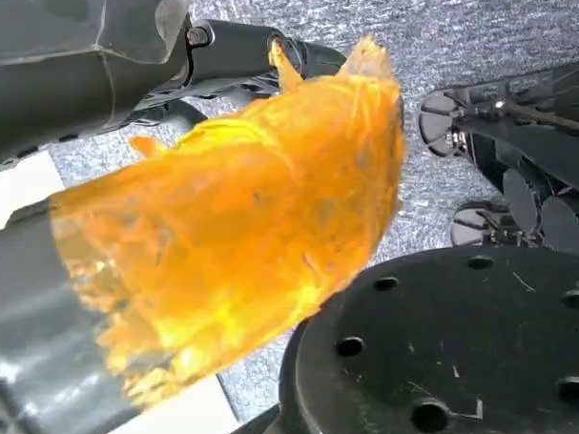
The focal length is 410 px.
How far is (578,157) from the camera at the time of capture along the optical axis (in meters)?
0.318

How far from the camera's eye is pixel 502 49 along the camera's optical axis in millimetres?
471

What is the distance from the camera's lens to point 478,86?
0.498 m

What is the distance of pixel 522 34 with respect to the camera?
455 millimetres

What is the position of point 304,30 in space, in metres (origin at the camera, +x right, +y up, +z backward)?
(0.020, 0.264, -0.581)

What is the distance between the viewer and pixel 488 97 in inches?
19.68

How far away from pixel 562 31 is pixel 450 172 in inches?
8.21

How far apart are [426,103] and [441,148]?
0.064 m

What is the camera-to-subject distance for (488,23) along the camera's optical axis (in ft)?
1.525

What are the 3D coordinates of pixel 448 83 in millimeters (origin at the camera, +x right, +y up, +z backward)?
(194, 164, -518)

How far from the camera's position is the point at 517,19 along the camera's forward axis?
450 millimetres

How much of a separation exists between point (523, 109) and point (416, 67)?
131 mm

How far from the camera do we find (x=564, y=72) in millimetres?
454

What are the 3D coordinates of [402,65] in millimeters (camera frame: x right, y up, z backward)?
(142, 194, -535)

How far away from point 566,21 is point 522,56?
46 millimetres

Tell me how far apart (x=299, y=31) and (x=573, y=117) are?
35.4 centimetres

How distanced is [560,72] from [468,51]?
9.5 centimetres

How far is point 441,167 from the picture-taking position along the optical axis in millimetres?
596
